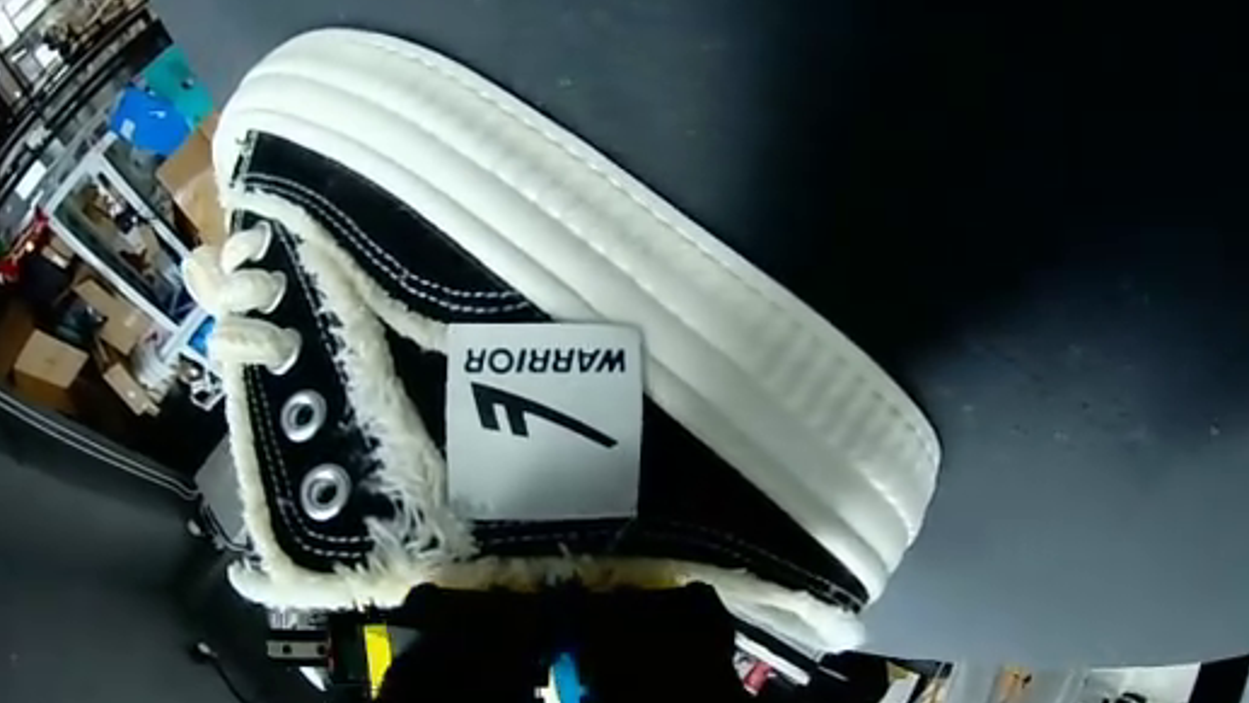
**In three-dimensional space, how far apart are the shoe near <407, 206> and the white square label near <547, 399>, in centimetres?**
5.0 cm

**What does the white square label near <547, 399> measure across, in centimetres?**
3.4 cm

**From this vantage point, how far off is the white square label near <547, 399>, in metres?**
0.087 m

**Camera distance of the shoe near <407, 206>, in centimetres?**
10.0 cm

